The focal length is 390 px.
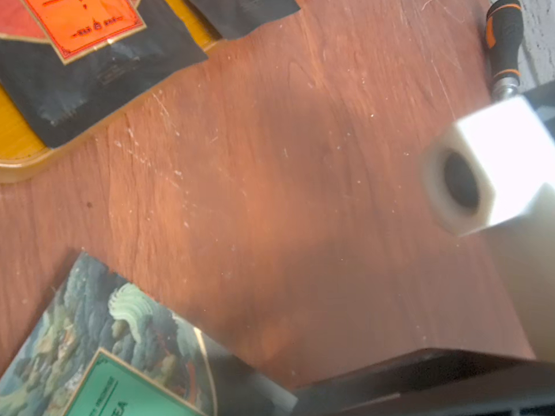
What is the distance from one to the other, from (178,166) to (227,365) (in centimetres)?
7.7

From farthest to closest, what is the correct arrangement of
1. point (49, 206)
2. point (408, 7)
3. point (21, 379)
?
point (408, 7), point (49, 206), point (21, 379)

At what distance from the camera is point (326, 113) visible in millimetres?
252

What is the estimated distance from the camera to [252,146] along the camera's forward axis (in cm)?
19.4

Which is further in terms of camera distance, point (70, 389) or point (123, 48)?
point (123, 48)

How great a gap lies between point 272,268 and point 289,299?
1.6 centimetres

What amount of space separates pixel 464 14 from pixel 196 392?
52.9cm

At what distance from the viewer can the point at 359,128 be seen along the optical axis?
27.5 centimetres

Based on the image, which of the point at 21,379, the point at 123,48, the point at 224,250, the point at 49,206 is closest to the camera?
the point at 21,379

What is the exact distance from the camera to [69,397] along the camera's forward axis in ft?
0.321

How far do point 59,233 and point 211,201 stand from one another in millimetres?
66

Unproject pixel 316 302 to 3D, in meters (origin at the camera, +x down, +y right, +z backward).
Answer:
(0.043, 0.017, -0.191)

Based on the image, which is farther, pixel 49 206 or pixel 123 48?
pixel 123 48

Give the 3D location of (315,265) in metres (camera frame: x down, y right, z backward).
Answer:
(0.028, 0.017, -0.199)

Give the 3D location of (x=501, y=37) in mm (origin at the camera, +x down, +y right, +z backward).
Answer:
(-169, 234, -518)

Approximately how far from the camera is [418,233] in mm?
286

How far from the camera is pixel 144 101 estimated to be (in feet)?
0.510

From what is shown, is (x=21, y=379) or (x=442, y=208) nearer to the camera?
(x=21, y=379)

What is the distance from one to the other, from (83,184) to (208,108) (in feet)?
0.244

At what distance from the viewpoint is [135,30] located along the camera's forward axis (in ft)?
0.462

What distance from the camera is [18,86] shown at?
0.107m

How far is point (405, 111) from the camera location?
33.3 cm

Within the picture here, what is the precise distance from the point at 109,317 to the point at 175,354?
1.07 inches
